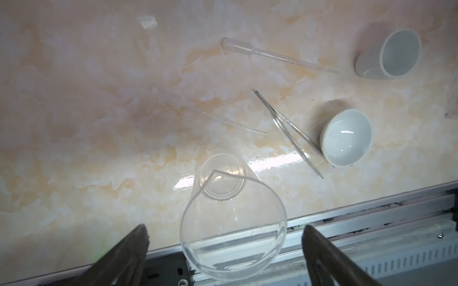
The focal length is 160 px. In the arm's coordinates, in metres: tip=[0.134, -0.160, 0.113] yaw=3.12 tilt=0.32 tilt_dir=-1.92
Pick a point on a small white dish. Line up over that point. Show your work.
Small white dish: at (347, 133)
Where the gripper would land: (212, 171)
Error right in the image ≈ 0.170 m
Error up in the image ≈ 0.043 m
Image right, in the arm's axes = (cos(yaw), sin(yaw)) = (cos(3.12), sin(3.12)) = (-1.000, 0.022)
Image up, in the arm's axes = (-sin(yaw), cos(yaw)) = (-0.022, -1.000)
Move = error right × image right + error up × image up = 0.170 × (-1.000, 0.022) + 0.043 × (-0.022, -1.000) = (-0.171, -0.039) m
Target = tip + move = (0.134, -0.160) + (-0.171, -0.039) = (-0.037, -0.199) m
Distance to move = √((-0.171)² + (-0.039)²) = 0.175 m
Lined up to begin with (within 0.02 m)? 0.175 ≥ 0.02, so no
